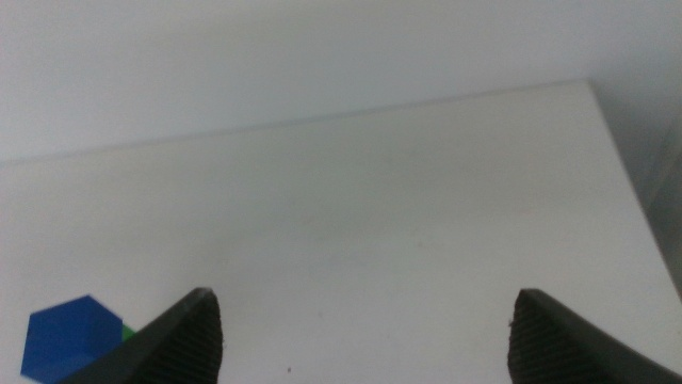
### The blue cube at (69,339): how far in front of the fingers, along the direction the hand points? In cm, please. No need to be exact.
21 cm or so.

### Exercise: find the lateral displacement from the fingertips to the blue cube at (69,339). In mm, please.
Something like 218 mm to the left.

